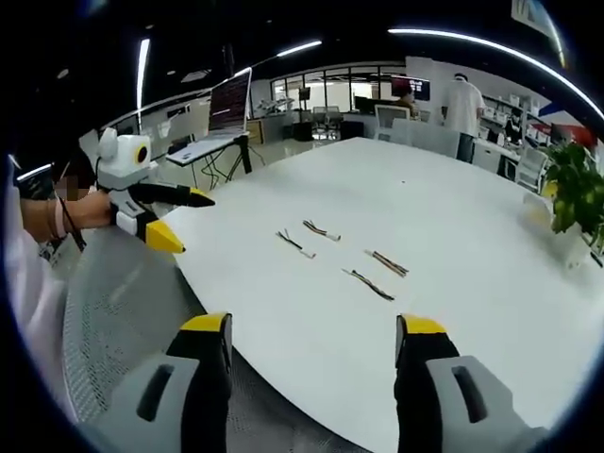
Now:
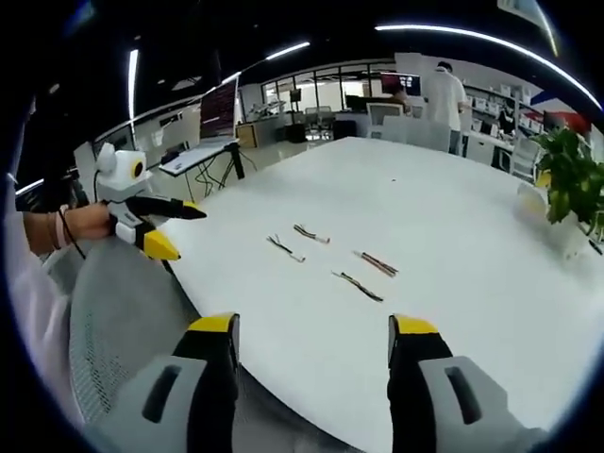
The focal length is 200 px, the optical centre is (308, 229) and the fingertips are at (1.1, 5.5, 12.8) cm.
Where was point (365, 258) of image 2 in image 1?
[376, 257]
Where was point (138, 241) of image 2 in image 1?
[140, 232]
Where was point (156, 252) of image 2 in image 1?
[159, 244]
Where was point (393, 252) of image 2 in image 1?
[403, 252]
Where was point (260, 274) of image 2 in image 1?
[269, 268]
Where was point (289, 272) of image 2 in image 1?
[297, 267]
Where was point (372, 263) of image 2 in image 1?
[383, 263]
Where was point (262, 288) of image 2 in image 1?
[270, 283]
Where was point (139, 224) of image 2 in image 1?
[141, 213]
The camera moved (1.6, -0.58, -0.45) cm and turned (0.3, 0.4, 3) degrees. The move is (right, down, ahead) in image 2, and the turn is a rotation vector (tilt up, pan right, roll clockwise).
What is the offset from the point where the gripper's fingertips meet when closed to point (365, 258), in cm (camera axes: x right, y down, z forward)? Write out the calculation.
In image 1: (376, 257)
Lens distortion: too large to triangulate
Depth ~ 32.0 cm
Right of the camera ~ 9.5 cm
Down from the camera ~ 4.8 cm
Offset = (right, down, depth) - fingertips = (9.5, 4.8, 32.0) - (1.1, 5.5, 12.8) = (8.4, -0.7, 19.2) cm
Would closing now pinch that exact spot? no
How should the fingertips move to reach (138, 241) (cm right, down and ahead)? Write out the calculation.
In image 1: (140, 232)
Lens distortion: too large to triangulate
Depth ~ 17.5 cm
Right of the camera ~ -20.5 cm
Down from the camera ~ 1.4 cm
Offset = (right, down, depth) - fingertips = (-20.5, 1.4, 17.5) - (1.1, 5.5, 12.8) = (-21.6, -4.1, 4.7) cm
Would closing now pinch that exact spot? no
